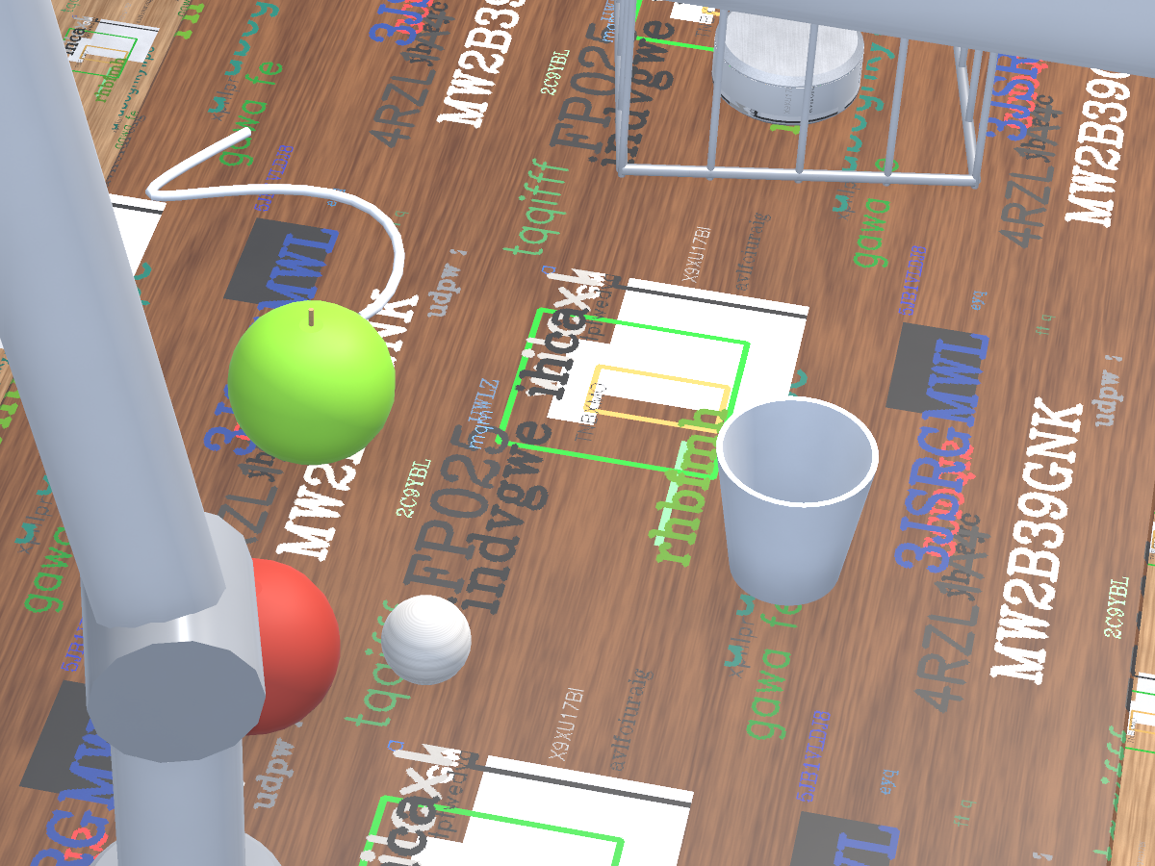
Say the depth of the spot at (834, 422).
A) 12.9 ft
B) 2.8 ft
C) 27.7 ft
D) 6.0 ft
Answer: D) 6.0 ft
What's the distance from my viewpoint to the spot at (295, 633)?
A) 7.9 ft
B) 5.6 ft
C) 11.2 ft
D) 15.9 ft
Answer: B) 5.6 ft
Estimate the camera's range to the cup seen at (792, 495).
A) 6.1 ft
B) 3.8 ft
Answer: A) 6.1 ft
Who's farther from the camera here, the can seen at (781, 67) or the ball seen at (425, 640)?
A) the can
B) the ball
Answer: A) the can
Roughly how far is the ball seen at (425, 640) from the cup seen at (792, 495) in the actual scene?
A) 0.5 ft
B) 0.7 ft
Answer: B) 0.7 ft
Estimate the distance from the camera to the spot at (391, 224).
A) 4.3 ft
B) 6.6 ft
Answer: B) 6.6 ft
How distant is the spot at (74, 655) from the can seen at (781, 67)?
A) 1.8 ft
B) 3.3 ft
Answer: A) 1.8 ft
